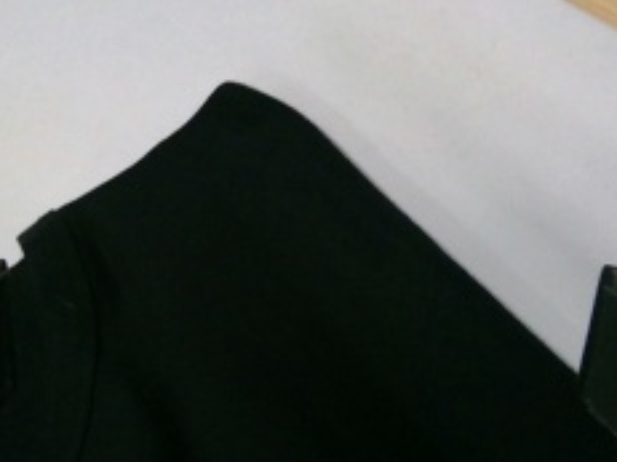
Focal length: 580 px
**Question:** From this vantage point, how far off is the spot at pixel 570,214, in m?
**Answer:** 0.199 meters

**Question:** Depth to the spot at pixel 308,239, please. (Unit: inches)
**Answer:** 7.8 inches

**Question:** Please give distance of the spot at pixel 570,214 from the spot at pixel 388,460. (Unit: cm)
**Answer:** 9.9 centimeters

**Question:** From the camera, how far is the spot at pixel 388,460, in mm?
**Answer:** 164 millimeters

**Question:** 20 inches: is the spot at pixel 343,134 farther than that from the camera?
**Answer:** no

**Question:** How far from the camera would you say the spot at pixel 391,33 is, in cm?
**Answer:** 24.2 centimeters

